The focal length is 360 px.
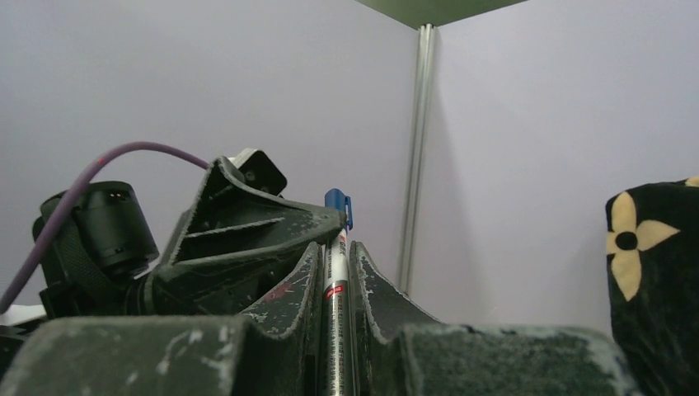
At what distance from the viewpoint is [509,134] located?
793 mm

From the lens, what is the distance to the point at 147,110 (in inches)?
23.14

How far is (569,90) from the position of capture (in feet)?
2.295

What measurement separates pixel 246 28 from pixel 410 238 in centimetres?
64.7

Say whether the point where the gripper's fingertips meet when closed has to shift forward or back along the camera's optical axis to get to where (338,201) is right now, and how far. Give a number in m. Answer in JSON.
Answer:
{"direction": "forward", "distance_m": 0.039}

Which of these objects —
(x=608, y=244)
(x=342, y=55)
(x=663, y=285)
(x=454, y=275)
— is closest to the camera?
(x=663, y=285)

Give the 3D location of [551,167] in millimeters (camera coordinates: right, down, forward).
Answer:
(412, -66, 722)

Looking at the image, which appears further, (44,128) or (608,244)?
(608,244)

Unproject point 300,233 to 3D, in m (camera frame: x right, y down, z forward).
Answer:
(-0.021, 0.014, 0.154)

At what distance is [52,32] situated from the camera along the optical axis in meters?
0.506

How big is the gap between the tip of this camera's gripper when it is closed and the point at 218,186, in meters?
0.096

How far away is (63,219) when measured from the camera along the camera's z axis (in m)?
0.229

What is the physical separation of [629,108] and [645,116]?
2.8 centimetres

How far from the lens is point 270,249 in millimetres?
151

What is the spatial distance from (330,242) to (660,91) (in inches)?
28.51

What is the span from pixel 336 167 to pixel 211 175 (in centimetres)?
62.9

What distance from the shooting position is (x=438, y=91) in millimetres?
943

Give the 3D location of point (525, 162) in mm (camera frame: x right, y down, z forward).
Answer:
(378, -80, 764)

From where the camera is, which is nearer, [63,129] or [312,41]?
[63,129]

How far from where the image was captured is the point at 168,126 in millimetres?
609

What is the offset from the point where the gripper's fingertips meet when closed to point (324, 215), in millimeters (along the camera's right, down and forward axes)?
(-7, -14, 7)

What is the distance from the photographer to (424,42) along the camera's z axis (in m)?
0.951

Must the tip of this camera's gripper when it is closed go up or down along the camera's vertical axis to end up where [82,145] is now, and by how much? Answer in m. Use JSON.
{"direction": "up", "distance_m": 0.104}

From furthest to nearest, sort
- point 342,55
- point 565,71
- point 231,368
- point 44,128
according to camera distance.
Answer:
point 342,55
point 565,71
point 44,128
point 231,368

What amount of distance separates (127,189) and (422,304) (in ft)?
2.776

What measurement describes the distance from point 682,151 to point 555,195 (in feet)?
0.661

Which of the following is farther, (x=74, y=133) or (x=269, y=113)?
(x=269, y=113)
